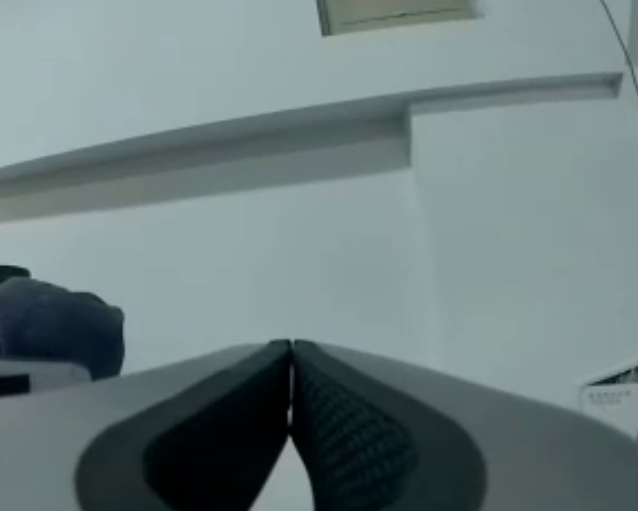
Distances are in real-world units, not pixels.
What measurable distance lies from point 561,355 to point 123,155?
1.341 m

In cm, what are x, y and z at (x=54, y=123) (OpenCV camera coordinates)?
(-81.1, -36.7, 79.6)

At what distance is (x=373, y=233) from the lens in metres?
0.906

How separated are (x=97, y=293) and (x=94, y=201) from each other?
295 mm

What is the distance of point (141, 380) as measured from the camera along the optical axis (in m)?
0.081

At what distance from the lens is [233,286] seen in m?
0.930

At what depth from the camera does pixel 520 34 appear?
710mm

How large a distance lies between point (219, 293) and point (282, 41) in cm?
71.1

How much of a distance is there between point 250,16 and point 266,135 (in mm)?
342

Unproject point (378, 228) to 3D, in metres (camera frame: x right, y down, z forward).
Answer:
(0.159, -0.069, 0.905)

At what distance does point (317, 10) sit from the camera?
74.9cm

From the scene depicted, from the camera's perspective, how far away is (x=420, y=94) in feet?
2.472

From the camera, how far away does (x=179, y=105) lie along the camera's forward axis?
2.518 ft

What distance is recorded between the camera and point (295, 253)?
0.918m

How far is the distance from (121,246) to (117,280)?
0.105 metres

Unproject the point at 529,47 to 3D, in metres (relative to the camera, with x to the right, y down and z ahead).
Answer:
(0.579, -0.518, 0.710)

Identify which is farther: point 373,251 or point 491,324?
point 373,251

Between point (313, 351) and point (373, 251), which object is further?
point (373, 251)

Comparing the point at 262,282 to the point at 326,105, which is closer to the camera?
the point at 326,105

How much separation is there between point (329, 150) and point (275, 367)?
86.8 cm

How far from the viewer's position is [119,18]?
0.783 metres
